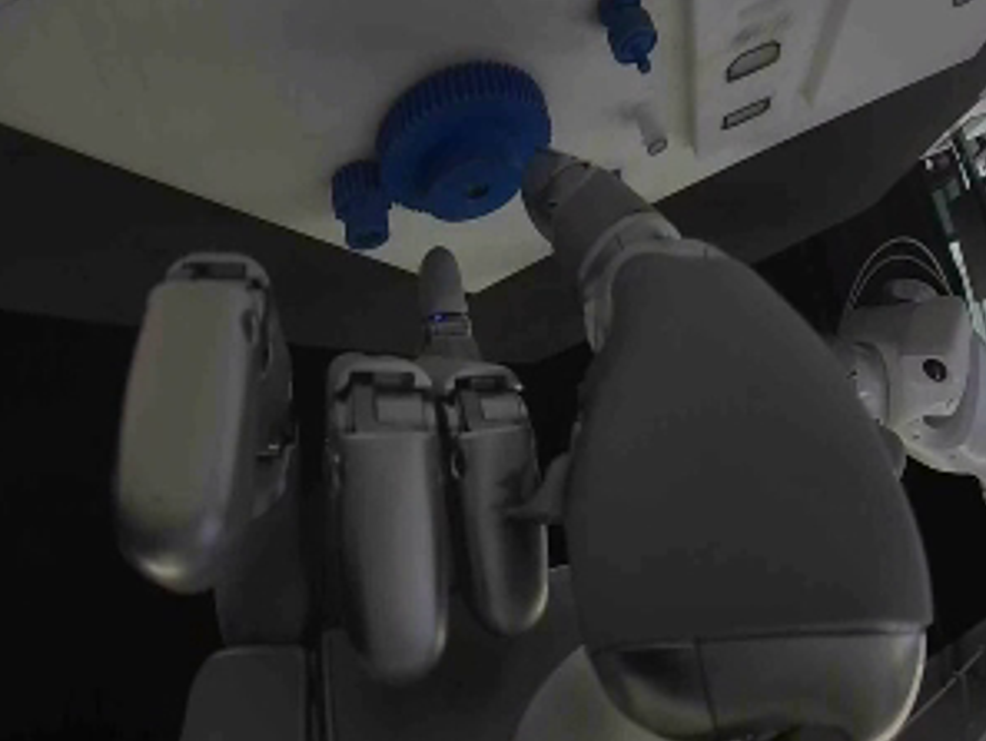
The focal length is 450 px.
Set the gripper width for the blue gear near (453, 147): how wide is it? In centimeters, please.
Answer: 5.6
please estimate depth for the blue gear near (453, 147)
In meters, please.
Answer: 0.133
